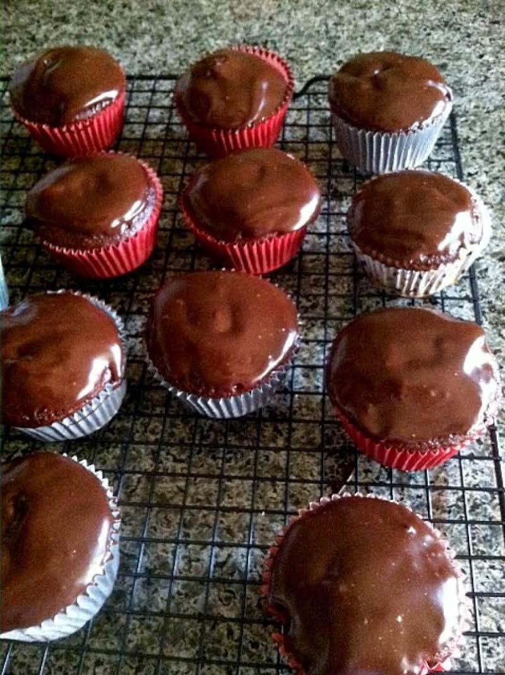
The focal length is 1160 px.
Prompt: What's the grasp width for the cupcake in red paper liner seen at [413, 385]?
Response: about 7.0 centimetres

Prompt: I'd like to know the width of the silver foil cupcake liner seen at [91, 408].
Response: about 5.5 centimetres

Prompt: depth from camera for the red paper cupcake liner seen at [399, 452]
Response: about 46.1 centimetres

